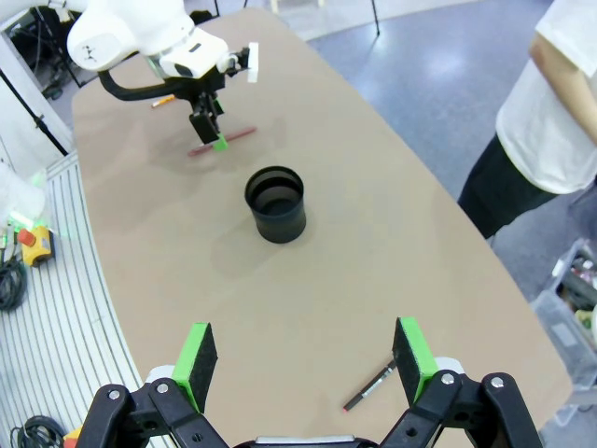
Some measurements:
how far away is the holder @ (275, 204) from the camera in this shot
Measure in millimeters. 543mm
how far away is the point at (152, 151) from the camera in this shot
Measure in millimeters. 632mm
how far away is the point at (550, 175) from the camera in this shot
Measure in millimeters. 583mm
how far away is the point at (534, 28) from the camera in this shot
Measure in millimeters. 2275mm
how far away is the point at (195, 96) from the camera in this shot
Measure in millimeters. 480mm
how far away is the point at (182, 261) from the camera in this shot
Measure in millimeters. 536mm
